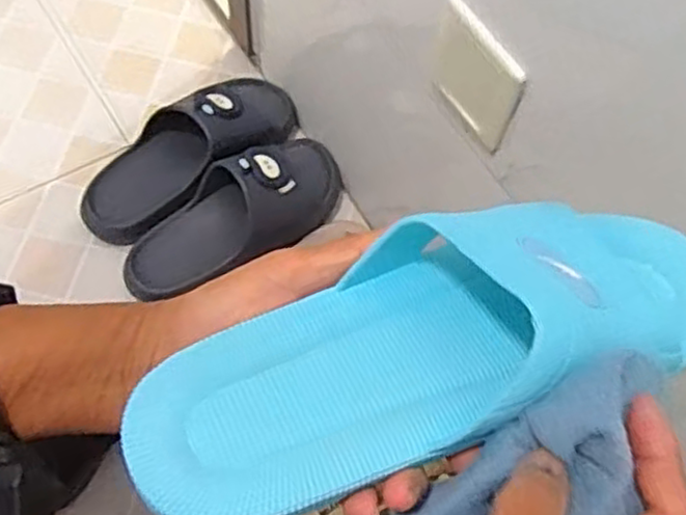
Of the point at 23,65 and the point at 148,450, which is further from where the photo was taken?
the point at 23,65

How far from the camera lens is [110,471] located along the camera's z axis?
753 millimetres

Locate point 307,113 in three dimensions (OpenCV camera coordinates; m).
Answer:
(-0.047, -0.194, 1.017)

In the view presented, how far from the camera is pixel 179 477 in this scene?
253mm

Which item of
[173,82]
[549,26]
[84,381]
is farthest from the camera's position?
[173,82]

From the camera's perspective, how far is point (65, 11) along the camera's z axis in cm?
105.7

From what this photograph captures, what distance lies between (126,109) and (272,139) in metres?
0.215

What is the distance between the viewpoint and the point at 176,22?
104.2 centimetres

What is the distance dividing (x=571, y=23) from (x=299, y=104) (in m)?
0.364

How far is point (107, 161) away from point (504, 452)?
0.792m

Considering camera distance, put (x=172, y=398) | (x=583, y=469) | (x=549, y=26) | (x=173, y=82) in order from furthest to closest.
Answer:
(x=173, y=82), (x=549, y=26), (x=172, y=398), (x=583, y=469)

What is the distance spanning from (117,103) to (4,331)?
0.725 metres

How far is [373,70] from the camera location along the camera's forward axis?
0.956 meters

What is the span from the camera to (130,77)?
3.293 ft

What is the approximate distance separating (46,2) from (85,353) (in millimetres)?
910

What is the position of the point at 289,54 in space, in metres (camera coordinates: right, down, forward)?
(-0.070, -0.267, 0.996)

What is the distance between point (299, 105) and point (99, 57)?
10.80 inches

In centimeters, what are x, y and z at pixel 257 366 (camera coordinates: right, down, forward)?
(-3.3, 4.2, 28.4)

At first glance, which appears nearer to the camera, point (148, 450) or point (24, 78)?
point (148, 450)

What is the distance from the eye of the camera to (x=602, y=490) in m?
0.235

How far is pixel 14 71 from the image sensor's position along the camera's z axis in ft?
3.327

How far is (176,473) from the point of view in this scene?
25.4cm

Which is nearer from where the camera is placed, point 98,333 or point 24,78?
point 98,333
